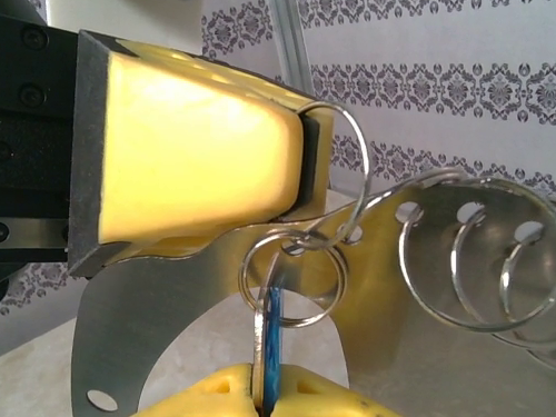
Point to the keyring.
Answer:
(350, 166)

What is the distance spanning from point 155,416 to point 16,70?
3.74 inches

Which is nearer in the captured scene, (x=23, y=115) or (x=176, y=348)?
(x=23, y=115)

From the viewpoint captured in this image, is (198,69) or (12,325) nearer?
(198,69)

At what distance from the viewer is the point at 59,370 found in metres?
0.582

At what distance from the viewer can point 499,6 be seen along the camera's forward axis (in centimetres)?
51.4

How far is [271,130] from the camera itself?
69 mm

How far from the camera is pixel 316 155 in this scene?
2.83 inches

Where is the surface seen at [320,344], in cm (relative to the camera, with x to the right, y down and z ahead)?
(5.1, 16.2, 51.9)

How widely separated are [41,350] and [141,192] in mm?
682

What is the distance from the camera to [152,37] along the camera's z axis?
14.1 centimetres

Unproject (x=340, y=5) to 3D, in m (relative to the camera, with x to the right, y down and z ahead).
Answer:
(0.100, -0.324, 0.710)

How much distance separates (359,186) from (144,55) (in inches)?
31.64

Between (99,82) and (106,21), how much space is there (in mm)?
65

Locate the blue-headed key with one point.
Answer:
[271, 313]

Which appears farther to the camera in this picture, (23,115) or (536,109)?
(536,109)

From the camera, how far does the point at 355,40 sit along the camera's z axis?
28.26 inches

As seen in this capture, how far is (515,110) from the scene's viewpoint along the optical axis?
0.549 metres

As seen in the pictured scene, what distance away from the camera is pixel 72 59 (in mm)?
119

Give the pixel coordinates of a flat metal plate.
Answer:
(130, 321)
